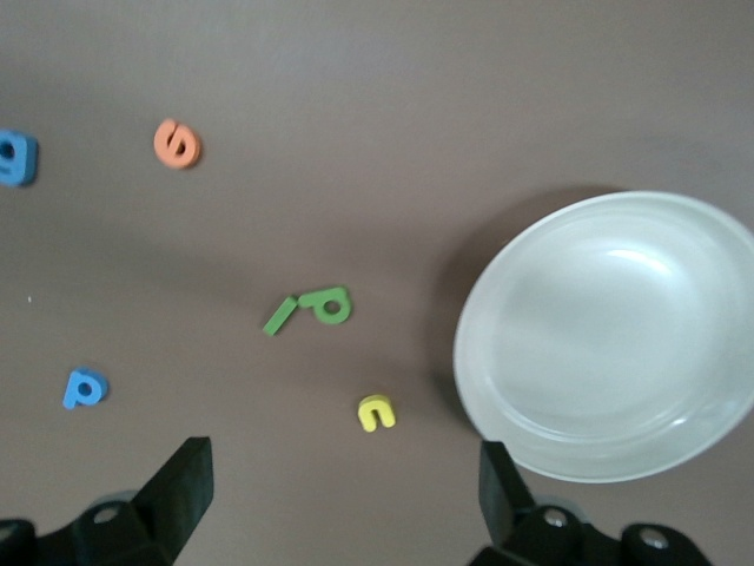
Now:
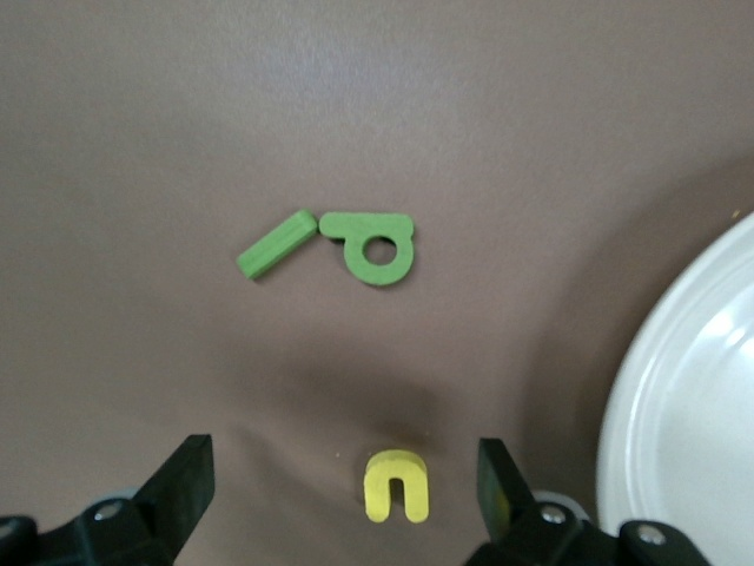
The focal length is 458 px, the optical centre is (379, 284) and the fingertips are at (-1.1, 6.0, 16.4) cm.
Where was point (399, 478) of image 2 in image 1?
[375, 409]
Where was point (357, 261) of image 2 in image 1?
[322, 315]
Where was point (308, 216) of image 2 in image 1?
[292, 299]
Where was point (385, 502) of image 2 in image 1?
[372, 422]
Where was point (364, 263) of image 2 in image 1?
[326, 315]
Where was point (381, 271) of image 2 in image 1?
[336, 317]
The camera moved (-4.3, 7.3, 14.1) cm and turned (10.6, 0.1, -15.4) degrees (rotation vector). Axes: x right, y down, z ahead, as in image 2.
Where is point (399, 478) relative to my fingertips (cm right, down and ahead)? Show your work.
In image 1: (375, 409)
Lens distortion: small
With the camera's turn undone = (375, 409) rotated by (-10.6, -0.1, 15.4) degrees = (327, 499)
Shift in x = 327 − 399 = -72 px
Pixels from centre = 327 − 379 = -52 px
Depth = (focal length × move right − pixels from centre × move ahead) ÷ shift = (458 × (-4.3) − (-52) × 14.1) ÷ (-72) = (-1969.4 − (-733.2)) ÷ (-72) = -1236.2 ÷ (-72) = 17.2 cm
Right of the camera = (x − centre x) × depth ÷ focal length = (399 − 379) × 17.2 ÷ 458 = 0.8 cm
Down from the camera = (y − centre y) × depth ÷ focal length = (478 − 284) × 17.2 ÷ 458 = 7.3 cm
Offset = (right, down, depth) − fingertips = (0.8, 7.3, 17.2) − (-1.1, 6.0, 16.4) = (1.9, 1.3, 0.8) cm
Between the fingers? maybe
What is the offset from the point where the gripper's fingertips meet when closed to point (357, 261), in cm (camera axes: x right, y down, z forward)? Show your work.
In image 1: (322, 315)
Lens distortion: small
With the camera's turn undone = (322, 315) rotated by (-10.6, -0.1, 15.4) degrees = (302, 384)
Shift in y = 384 − 261 = 123 px
Pixels from centre = 384 − 284 = 100 px
Depth = (focal length × move down − pixels from centre × move ahead) ÷ shift = (458 × 7.3 − 100 × 14.1) ÷ 123 = (3343.4 − 1410) ÷ 123 = 1933.4 ÷ 123 = 15.7 cm
Right of the camera = (x − centre x) × depth ÷ focal length = (357 − 379) × 15.7 ÷ 458 = -0.8 cm
Down from the camera = (y − centre y) × depth ÷ focal length = (261 − 284) × 15.7 ÷ 458 = -0.8 cm
Offset = (right, down, depth) − fingertips = (-0.8, -0.8, 15.7) − (-1.1, 6.0, 16.4) = (0.3, -6.8, -0.7) cm
Between the fingers? no
